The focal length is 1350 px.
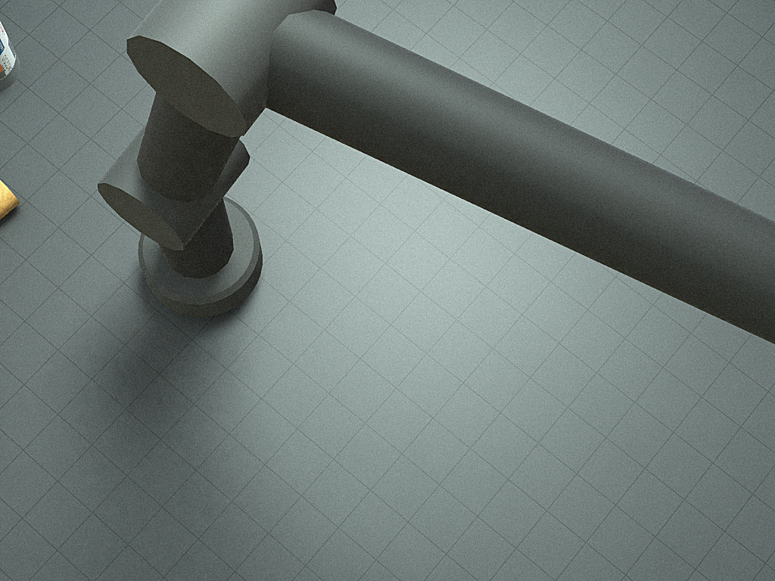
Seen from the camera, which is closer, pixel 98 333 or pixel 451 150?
pixel 451 150

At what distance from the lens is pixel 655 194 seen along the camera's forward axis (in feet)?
2.002

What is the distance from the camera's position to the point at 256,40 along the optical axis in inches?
23.48

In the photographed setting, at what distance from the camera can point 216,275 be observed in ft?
3.185

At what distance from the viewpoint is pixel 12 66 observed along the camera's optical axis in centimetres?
105.1

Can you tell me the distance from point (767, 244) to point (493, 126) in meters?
0.136

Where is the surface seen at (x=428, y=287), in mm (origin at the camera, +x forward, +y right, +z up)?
(1006, 31, 2)

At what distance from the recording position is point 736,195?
1.033 metres

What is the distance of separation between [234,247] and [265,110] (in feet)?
0.444

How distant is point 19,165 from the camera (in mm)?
1040

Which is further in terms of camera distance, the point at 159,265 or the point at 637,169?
the point at 159,265

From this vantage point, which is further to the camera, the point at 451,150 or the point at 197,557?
the point at 197,557

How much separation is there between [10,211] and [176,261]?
165 mm

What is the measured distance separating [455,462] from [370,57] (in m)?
0.423

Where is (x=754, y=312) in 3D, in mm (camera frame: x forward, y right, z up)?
(617, 168, -10)

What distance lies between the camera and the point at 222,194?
0.865 meters

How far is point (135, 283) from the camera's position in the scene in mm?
1006

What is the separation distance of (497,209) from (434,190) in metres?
0.413

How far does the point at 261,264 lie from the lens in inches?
39.43

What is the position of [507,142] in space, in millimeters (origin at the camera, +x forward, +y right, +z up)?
(605, 54, 66)
